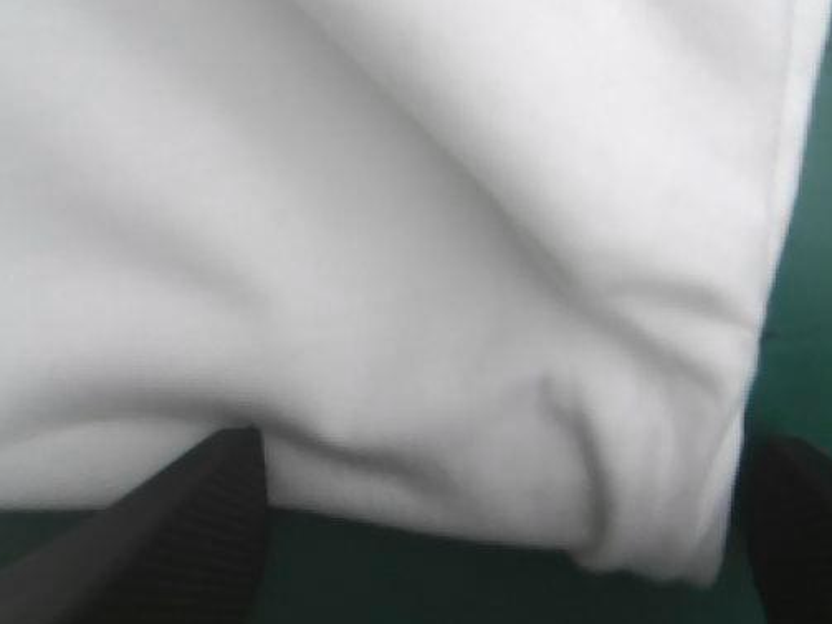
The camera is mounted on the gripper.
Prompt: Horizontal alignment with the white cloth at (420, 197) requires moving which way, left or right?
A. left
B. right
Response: A

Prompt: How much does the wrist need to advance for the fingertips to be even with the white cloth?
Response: 0.009 m.

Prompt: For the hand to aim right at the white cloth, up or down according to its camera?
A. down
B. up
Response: B

